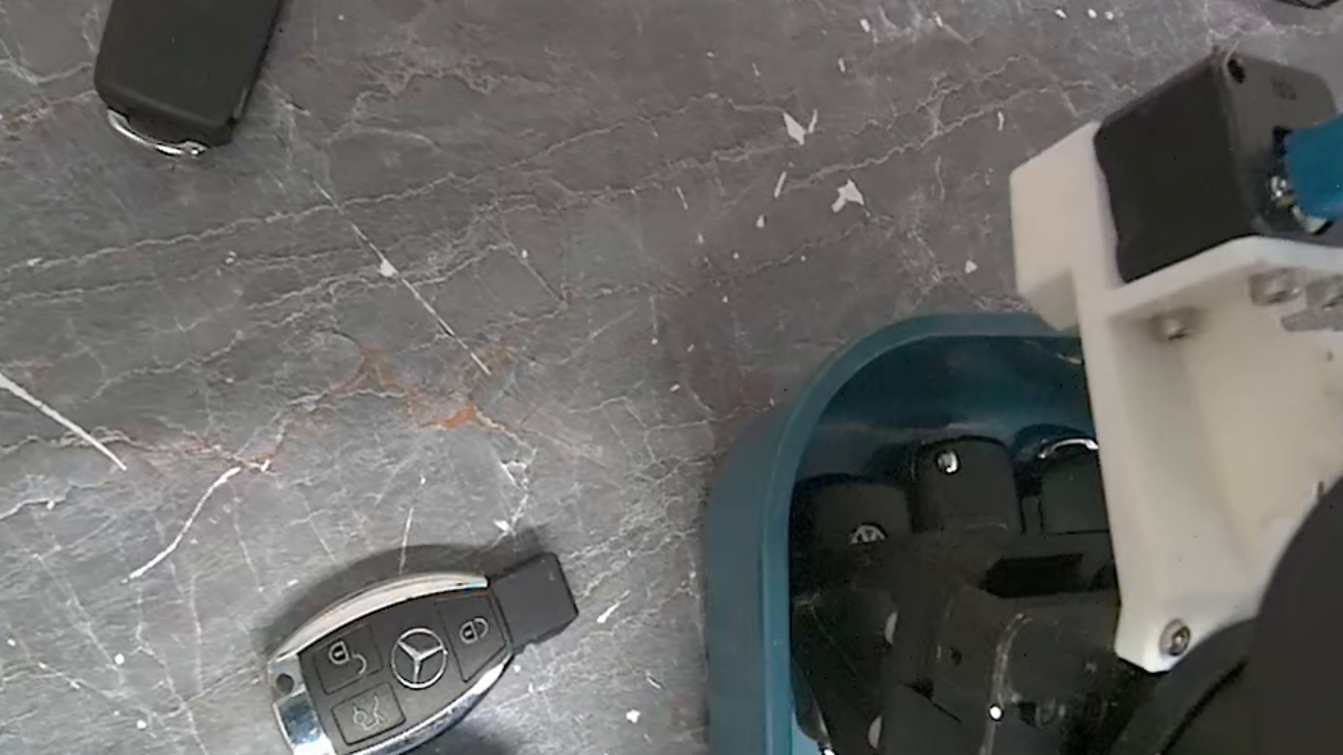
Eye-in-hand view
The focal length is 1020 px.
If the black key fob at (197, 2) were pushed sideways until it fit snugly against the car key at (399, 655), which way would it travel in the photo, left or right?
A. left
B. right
B
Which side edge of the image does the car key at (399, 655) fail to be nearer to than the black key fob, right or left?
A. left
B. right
A
